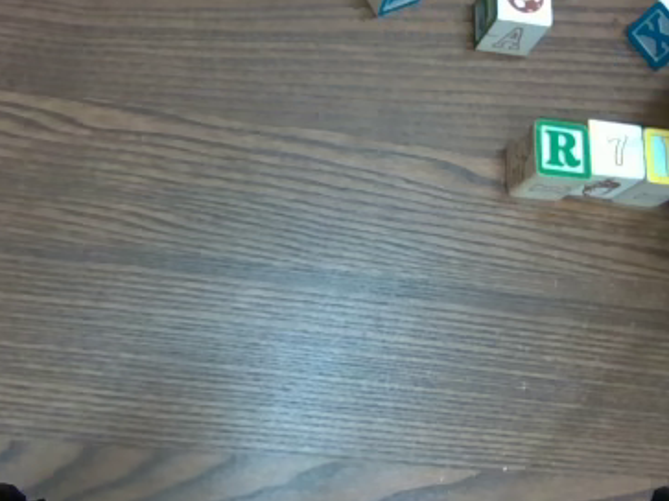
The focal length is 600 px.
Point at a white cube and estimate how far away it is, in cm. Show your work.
Location: (513, 6)
Edges: (474, 16), (551, 16)
Apparent span = 551 - 474 = 77 px
Actual span: about 4.0 cm
Distance from the camera = focal length * actual span / apparent span = 600 * 4.0 / 77 = 31.2 cm
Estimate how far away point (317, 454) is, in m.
0.279
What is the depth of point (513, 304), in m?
0.308
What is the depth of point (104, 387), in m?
0.267
